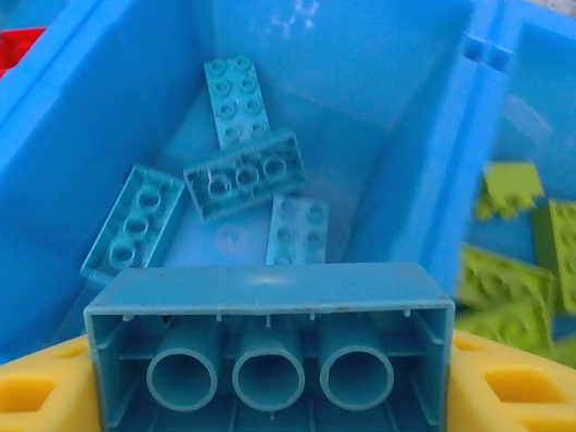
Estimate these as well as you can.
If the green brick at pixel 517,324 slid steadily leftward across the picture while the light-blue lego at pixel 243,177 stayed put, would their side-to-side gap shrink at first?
yes
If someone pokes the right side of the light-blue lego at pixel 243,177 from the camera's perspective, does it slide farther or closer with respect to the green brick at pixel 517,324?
farther
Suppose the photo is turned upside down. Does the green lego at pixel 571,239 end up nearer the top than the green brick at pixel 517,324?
no
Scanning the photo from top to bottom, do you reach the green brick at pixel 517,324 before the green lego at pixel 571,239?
no
